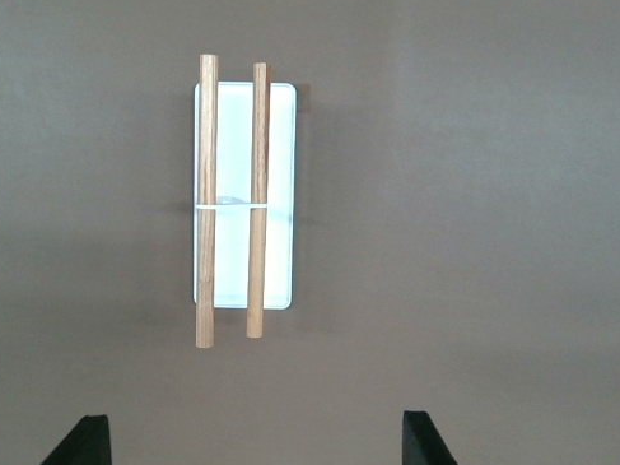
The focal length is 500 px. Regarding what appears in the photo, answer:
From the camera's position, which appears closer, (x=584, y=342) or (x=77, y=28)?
(x=77, y=28)

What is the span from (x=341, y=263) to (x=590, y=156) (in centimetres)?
29.0

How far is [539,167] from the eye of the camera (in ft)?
1.766

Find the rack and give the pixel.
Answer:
(276,178)

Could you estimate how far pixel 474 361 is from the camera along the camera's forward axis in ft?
1.835

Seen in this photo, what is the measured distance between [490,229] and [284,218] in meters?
0.225

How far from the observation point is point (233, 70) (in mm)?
516

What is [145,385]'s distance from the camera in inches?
21.61

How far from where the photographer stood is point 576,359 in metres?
0.563

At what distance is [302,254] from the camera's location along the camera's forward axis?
21.23 inches

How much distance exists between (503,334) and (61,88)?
0.550 metres

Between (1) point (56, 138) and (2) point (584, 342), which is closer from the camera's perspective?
(1) point (56, 138)

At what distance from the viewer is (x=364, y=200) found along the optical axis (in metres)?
0.535

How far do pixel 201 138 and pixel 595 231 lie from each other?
434 mm

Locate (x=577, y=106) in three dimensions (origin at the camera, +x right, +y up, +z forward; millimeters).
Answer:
(284, 134, 533)

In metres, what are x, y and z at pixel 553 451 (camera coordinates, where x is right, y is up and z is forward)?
(0.280, -0.253, 0.574)

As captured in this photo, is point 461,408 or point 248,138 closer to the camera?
point 248,138

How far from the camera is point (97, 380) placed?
0.546 metres
